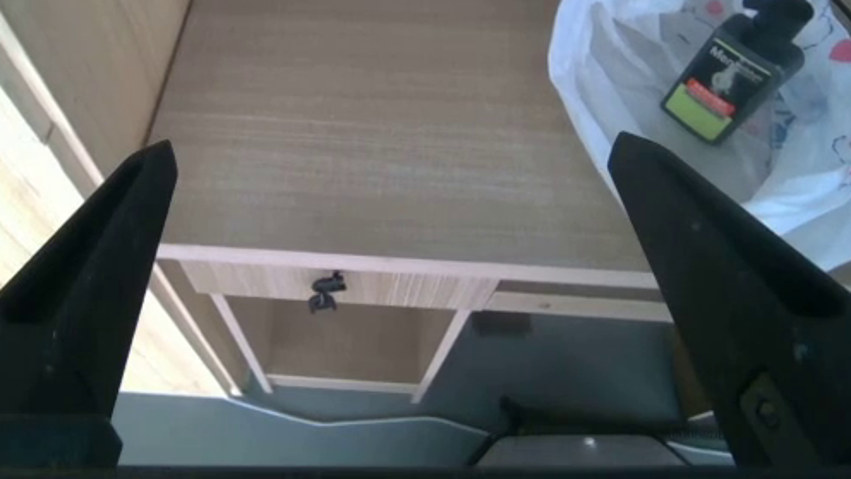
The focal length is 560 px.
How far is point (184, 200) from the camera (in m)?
0.457
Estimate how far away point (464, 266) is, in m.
0.435
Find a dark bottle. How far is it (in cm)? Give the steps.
Position in the image: (747, 59)
Edge pixels: (713, 35), (773, 91)
Size in the image = √((773 − 713)² + (91 − 35)²) = 82 px
Physical size ≈ 6.2 cm
Depth = focal length × physical size / size in the image = 560 × 6.2 / 82 = 42.3 cm
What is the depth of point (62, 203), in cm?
41.4
